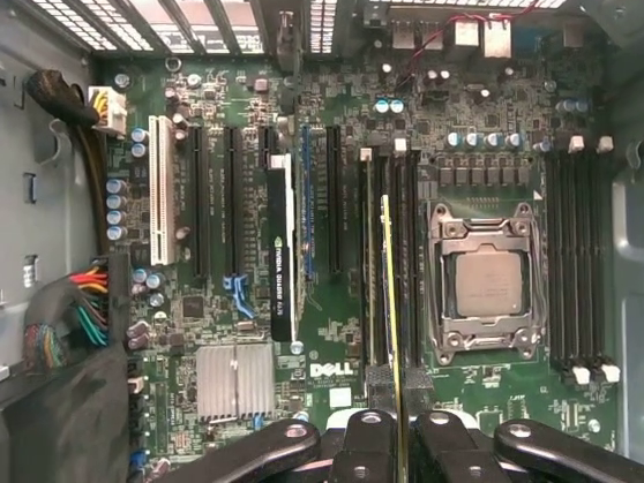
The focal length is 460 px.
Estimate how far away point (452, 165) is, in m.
0.295
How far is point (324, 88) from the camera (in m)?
0.287
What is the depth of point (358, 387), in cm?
28.7
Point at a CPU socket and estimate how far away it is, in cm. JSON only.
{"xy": [486, 299], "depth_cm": 28.9}
